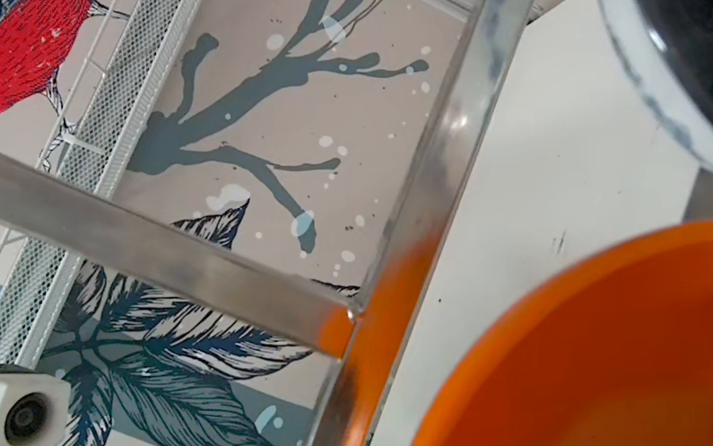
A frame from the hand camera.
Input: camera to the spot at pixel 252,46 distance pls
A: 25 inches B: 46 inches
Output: A
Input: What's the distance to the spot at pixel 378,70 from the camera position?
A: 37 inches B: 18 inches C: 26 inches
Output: C
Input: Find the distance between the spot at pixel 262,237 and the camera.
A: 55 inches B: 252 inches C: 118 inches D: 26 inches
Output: D
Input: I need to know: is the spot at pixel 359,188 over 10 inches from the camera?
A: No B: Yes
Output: B
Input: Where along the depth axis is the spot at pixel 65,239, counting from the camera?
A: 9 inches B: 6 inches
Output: B
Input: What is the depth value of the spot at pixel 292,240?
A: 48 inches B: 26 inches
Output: B
